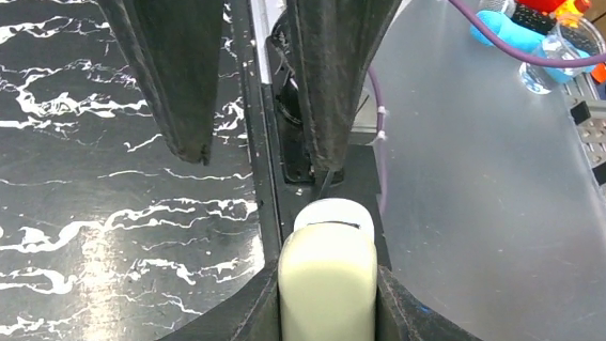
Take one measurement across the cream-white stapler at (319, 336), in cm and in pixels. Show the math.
Real span ≈ 2.6 cm
Edges: (282, 336), (374, 336)
Span in the image = 374 - 282 = 92 px
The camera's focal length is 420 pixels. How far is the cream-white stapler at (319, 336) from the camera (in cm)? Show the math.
Depth = focal length × real span / span in the image = 420 × 2.6 / 92 = 11.9 cm
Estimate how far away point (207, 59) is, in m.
0.120
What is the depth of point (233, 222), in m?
0.427
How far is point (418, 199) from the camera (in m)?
0.514
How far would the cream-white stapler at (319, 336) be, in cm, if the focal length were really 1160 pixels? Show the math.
Depth = focal length × real span / span in the image = 1160 × 2.6 / 92 = 32.8 cm
